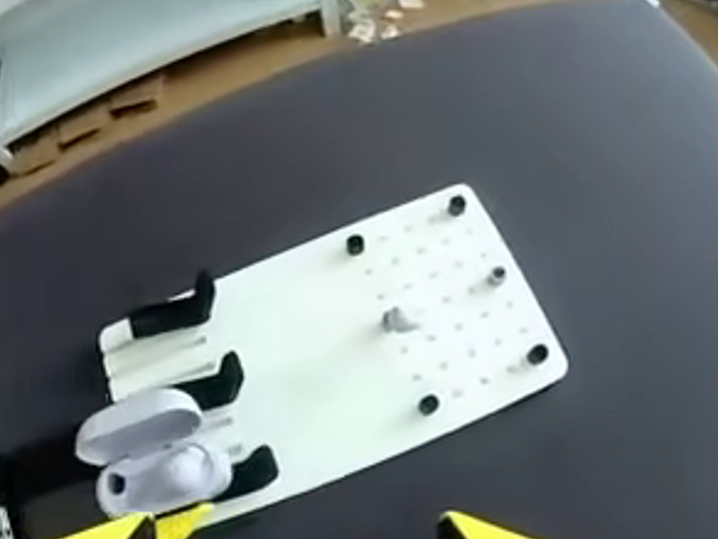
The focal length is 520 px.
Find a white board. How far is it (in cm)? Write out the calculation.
Pixel: (335, 390)
Endpoints: (286, 251), (375, 465)
Span in pixels = sqrt((375 - 286)^2 + (465 - 251)^2) = 232 px
Real span ≈ 16.0 cm
Depth = focal length * real span / span in pixels = 520 * 16.0 / 232 = 35.9 cm
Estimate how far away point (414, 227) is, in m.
0.363
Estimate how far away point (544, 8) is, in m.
0.434
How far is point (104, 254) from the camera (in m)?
0.397
